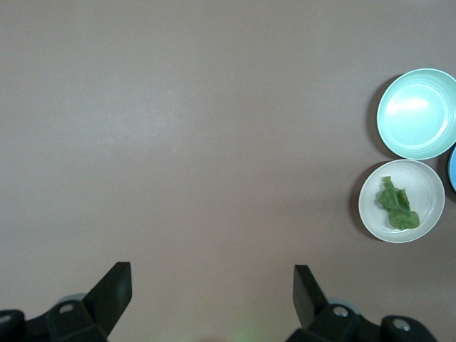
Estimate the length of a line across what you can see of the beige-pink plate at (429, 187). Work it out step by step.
True size ≈ 19.7 cm
Opposite edges: (401, 159), (401, 242)
Apparent size = 242 - 159 = 83 px
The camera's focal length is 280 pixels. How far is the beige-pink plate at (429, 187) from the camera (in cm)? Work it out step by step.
Depth = focal length × true size / apparent size = 280 × 19.7 / 83 = 66.5 cm
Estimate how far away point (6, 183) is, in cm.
65.2
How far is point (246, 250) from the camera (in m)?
0.674
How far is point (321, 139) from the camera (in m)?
0.635
